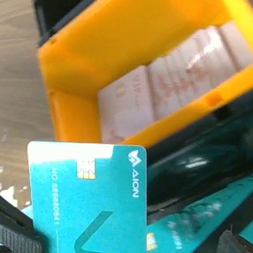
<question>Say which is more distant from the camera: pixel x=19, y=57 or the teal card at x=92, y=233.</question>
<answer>Between the teal card at x=92, y=233 and pixel x=19, y=57, the one that lies farther from the camera is pixel x=19, y=57.</answer>
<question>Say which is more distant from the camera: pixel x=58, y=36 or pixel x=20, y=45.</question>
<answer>Between pixel x=20, y=45 and pixel x=58, y=36, the one that lies farther from the camera is pixel x=20, y=45.</answer>
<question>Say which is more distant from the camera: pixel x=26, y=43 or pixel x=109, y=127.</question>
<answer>Between pixel x=109, y=127 and pixel x=26, y=43, the one that lies farther from the camera is pixel x=26, y=43.</answer>
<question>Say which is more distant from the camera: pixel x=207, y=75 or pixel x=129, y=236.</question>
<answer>Between pixel x=129, y=236 and pixel x=207, y=75, the one that lies farther from the camera is pixel x=207, y=75.</answer>
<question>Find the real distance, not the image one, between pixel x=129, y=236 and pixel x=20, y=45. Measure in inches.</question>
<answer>Taking depth into account, pixel x=129, y=236 and pixel x=20, y=45 are 14 inches apart.</answer>
